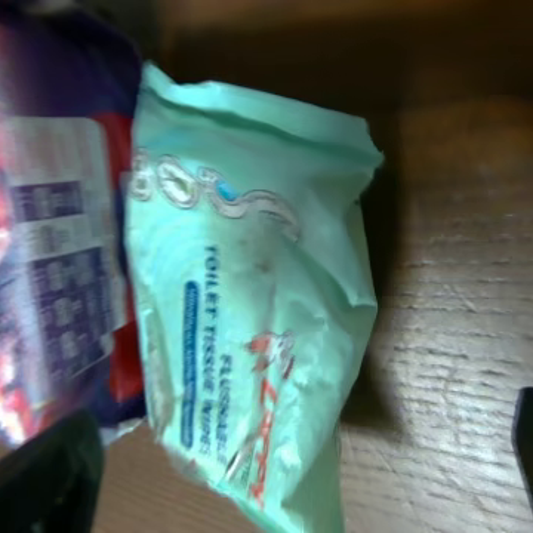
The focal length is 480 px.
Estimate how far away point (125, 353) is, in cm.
14.9
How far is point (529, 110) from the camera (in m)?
0.10
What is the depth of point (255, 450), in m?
0.12
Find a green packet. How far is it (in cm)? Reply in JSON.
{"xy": [258, 162], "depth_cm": 10.7}
